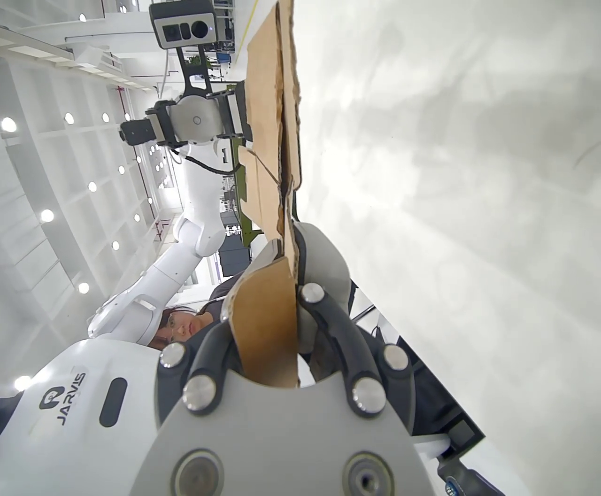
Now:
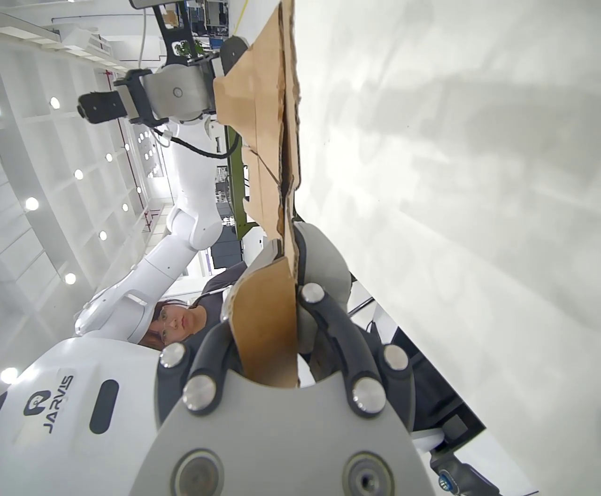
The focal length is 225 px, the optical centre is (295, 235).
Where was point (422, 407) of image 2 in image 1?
[424, 410]
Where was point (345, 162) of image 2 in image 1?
[340, 170]
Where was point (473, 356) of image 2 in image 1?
[461, 354]
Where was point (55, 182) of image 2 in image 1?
[70, 195]
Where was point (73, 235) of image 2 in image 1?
[87, 245]
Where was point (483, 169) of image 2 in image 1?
[460, 175]
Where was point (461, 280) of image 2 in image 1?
[446, 280]
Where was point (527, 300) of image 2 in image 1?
[506, 298]
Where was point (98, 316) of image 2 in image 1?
[110, 319]
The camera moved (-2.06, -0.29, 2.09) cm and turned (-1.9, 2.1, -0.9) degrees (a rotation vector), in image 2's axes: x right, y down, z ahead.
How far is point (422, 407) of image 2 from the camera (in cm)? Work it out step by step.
Same point in image 1: (424, 410)
Lens distortion: too large to triangulate
Estimated depth ≈ 60.9 cm
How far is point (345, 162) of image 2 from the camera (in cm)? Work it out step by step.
Same point in image 1: (340, 170)
Lens distortion: small
Without the rotation = (340, 170) rotated by (1.9, -2.1, 0.9) degrees = (333, 163)
Parallax in x = 333 − 345 = -12 px
Pixels from centre = 333 − 295 = 38 px
Depth = (focal length × move right − pixels from centre × move ahead) ÷ parallax = (225 × (-2.06) − 38 × 2.09) ÷ (-12) = (-463.5 − 79.42) ÷ (-12) = -542.92 ÷ (-12) = 45.2 cm
